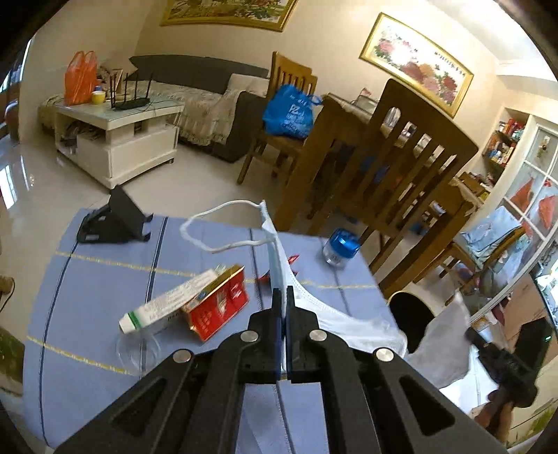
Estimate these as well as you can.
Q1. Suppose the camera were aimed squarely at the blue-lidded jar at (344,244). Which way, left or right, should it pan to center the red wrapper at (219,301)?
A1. left

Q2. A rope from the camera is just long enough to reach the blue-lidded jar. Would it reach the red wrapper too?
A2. yes

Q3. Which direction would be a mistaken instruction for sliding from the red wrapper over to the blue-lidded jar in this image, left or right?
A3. left

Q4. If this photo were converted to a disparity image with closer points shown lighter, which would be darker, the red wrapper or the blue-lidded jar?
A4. the blue-lidded jar

